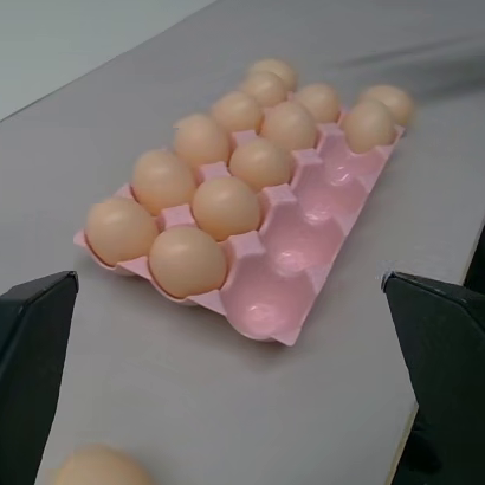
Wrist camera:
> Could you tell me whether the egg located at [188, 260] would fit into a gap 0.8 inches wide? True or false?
False
